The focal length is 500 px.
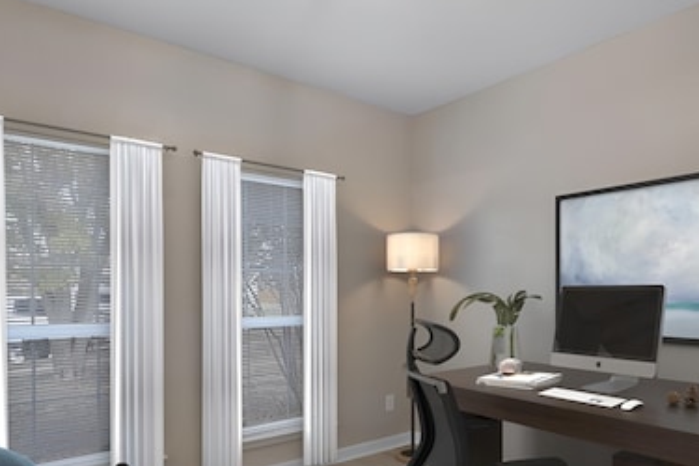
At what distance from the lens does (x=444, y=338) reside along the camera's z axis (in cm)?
254

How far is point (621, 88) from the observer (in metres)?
3.04

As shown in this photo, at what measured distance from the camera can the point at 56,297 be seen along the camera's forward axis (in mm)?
2866

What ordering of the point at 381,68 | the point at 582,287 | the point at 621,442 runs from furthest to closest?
the point at 381,68, the point at 582,287, the point at 621,442

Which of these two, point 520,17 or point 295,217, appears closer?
point 520,17

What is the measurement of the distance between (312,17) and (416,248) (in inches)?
69.0

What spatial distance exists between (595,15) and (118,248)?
298 centimetres

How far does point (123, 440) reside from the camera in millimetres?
2873

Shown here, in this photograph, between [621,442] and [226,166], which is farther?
[226,166]

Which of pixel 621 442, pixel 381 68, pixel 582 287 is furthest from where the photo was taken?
pixel 381 68

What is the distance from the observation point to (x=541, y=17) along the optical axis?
2.93 meters

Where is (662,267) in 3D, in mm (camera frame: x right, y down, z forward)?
(1755, 199, 2720)

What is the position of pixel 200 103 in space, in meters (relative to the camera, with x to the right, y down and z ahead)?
(-0.95, -0.81, 3.44)

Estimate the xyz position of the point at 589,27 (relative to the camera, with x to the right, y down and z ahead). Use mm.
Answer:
(1402, -1173, 3013)

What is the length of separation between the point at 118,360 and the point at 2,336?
56 centimetres

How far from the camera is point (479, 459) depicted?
289cm

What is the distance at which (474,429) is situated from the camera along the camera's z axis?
2.91 m

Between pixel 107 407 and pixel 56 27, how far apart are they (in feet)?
7.02

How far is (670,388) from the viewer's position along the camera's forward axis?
2.39 metres

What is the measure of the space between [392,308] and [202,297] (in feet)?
5.48

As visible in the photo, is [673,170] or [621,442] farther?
[673,170]

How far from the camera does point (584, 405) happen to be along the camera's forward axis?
201 cm

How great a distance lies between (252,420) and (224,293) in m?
0.94
